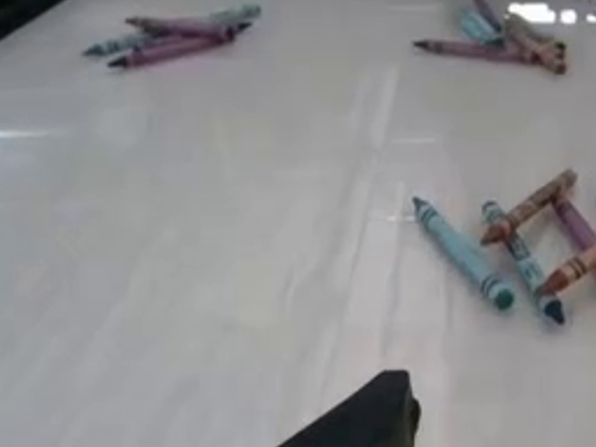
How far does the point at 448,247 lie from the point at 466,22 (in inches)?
12.62

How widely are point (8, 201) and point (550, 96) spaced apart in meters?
0.33

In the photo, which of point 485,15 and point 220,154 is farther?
point 485,15

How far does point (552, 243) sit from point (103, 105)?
12.74 inches

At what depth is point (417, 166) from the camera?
0.43 meters

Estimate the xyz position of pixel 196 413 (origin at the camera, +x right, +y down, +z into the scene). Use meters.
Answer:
(-0.036, 0.070, 0.289)

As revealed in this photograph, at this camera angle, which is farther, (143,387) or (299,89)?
(299,89)

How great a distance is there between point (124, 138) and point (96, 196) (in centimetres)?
7.0

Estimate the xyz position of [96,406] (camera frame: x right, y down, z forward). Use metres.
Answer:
(-0.073, 0.069, 0.301)

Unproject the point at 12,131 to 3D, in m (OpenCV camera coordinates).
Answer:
(-0.171, -0.056, 0.521)

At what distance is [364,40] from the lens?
610 mm

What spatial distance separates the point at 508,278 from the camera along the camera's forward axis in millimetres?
332

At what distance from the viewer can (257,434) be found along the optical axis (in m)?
0.28

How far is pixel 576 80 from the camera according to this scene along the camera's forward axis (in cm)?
51.0

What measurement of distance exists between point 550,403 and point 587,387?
1.7 cm

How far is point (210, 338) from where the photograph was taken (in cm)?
32.5

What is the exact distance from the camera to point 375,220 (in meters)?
0.39

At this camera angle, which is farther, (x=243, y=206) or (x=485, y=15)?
(x=485, y=15)

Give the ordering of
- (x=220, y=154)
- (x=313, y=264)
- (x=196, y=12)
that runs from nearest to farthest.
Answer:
1. (x=313, y=264)
2. (x=220, y=154)
3. (x=196, y=12)

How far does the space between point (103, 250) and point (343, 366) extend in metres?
0.15

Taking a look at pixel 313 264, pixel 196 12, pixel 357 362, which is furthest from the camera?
pixel 196 12

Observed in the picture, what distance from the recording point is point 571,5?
645 millimetres

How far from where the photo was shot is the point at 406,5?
2.213 ft
